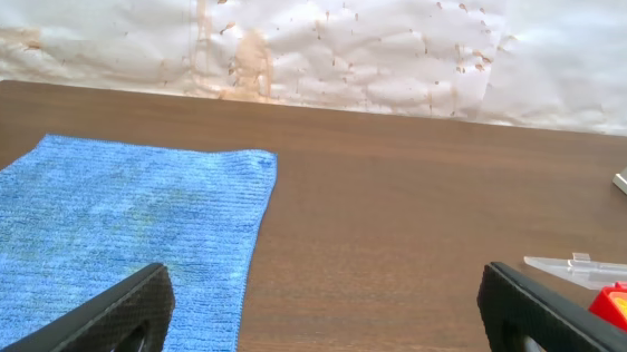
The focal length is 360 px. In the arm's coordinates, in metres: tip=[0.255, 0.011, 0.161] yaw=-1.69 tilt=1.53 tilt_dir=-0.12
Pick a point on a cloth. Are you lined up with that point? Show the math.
Cloth: at (99, 207)
Spot straight below the gripper: below the image
Offset right in the image ≈ -0.216 m
Offset up in the image ≈ 0.206 m
Image right, in the arm's axes = (cos(yaw), sin(yaw)) = (cos(-1.69), sin(-1.69)) = (-0.119, -0.993)
Image up, in the arm's axes = (-sin(yaw), cos(yaw)) = (0.993, -0.119)
Move = offset right × image right + offset up × image up = -0.216 × (-0.119, -0.993) + 0.206 × (0.993, -0.119) = (0.230, 0.190) m
Goal = tip + move = (0.255, 0.011) + (0.230, 0.190) = (0.485, 0.201) m
Distance to move = √(0.230² + 0.190²) = 0.298 m
Lined up (within 0.02 m)? 0.298 ≥ 0.02, so no
